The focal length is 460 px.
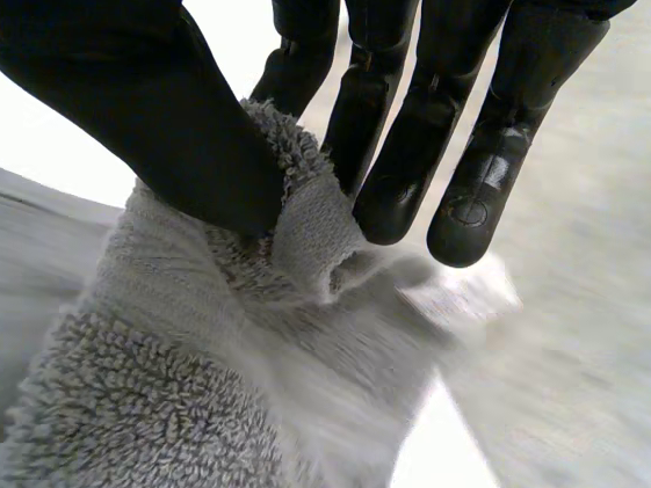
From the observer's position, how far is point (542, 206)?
580 millimetres

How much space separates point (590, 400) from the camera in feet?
1.814

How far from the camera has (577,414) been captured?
22.01 inches

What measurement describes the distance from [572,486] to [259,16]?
837 millimetres

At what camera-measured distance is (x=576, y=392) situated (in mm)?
560

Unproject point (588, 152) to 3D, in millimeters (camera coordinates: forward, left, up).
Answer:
(558, -318, 111)

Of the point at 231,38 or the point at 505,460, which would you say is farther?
the point at 231,38

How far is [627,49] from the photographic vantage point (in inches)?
21.35

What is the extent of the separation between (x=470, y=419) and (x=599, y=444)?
171 mm

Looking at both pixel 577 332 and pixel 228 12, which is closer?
pixel 577 332

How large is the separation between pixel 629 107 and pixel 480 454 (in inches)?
17.07

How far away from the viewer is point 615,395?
21.31 inches

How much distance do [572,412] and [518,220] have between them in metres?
0.246

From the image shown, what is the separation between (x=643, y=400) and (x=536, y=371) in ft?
0.374

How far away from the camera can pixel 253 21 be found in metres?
0.788

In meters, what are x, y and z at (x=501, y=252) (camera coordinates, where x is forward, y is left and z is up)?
(0.601, -0.230, -0.011)

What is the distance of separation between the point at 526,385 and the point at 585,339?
0.093 m

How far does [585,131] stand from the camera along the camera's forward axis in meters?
0.560

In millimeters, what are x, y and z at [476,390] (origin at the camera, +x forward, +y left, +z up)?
(592, -196, -190)

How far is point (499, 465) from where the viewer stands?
50.9cm
